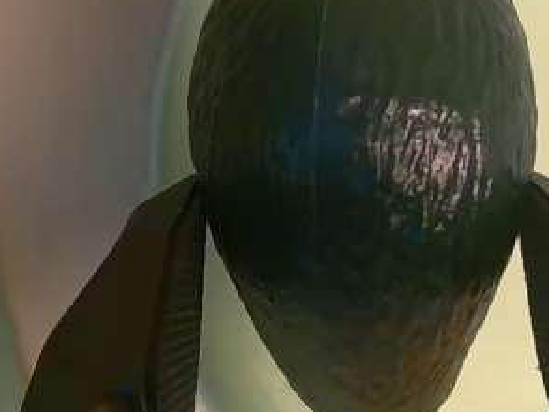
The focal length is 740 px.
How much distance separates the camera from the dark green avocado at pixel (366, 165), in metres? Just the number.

0.10

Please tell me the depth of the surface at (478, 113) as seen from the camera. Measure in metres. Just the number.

0.10

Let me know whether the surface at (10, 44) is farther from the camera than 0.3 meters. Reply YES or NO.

NO

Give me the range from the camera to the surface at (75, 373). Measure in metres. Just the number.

0.08

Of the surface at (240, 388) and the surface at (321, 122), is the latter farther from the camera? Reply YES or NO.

NO

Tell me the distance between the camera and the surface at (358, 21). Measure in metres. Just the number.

0.10

